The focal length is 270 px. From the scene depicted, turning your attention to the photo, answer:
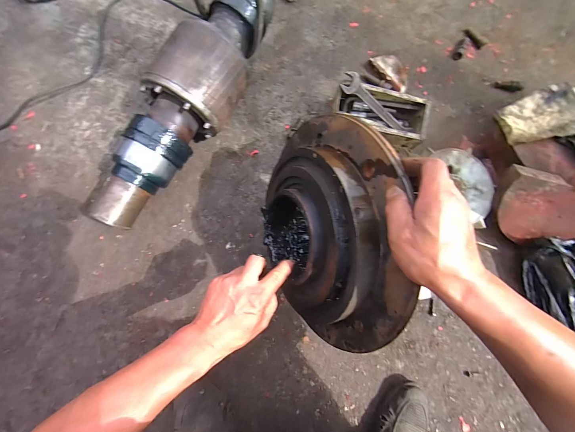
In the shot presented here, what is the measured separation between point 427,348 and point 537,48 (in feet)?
3.068

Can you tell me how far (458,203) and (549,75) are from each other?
2.992 ft

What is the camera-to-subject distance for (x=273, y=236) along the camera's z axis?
1.509 feet

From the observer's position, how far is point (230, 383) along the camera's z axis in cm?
53.0

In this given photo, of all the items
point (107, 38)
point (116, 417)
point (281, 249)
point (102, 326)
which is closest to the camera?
point (116, 417)

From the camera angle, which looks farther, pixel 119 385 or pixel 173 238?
pixel 173 238

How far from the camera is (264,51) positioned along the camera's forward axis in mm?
675

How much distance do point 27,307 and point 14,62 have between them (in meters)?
0.539

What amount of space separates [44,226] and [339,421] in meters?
0.721

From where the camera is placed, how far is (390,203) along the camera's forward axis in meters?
0.271

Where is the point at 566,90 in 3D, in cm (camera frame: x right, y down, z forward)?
(64.2, -29.0, 61.5)

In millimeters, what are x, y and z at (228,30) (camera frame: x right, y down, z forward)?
(-117, -370, 529)

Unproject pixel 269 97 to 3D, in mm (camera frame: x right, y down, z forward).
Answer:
(-43, -292, 655)

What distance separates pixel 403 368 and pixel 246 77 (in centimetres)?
69.8

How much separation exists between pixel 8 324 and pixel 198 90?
1.879ft

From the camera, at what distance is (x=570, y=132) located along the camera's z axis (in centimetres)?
60.2

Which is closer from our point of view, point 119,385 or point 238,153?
point 119,385

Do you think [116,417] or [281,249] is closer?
[116,417]

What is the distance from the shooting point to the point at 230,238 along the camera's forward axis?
0.582 meters

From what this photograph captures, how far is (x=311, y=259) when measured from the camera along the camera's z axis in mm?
348

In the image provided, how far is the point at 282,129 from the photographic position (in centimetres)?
63.9

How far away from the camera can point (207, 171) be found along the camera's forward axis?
601 mm

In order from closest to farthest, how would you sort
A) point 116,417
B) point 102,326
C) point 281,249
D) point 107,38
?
point 116,417, point 281,249, point 102,326, point 107,38
